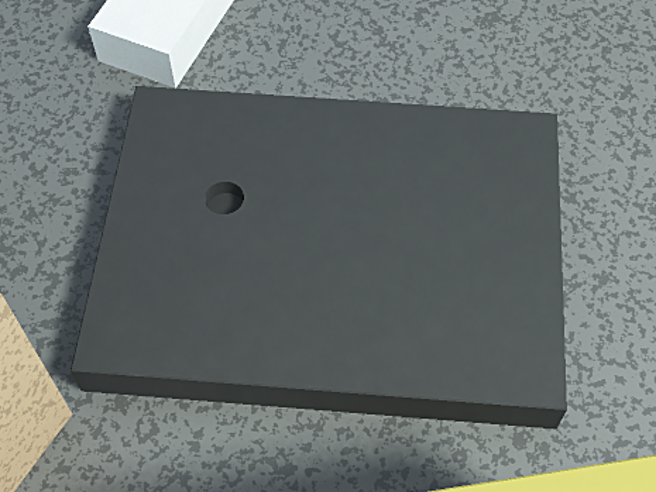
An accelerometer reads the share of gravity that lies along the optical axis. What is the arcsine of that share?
58 degrees
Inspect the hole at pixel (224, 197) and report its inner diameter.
0.5 inches
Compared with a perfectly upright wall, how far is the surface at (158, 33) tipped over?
90 degrees
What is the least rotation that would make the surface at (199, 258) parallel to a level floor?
0 degrees
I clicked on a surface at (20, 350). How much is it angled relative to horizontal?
90 degrees
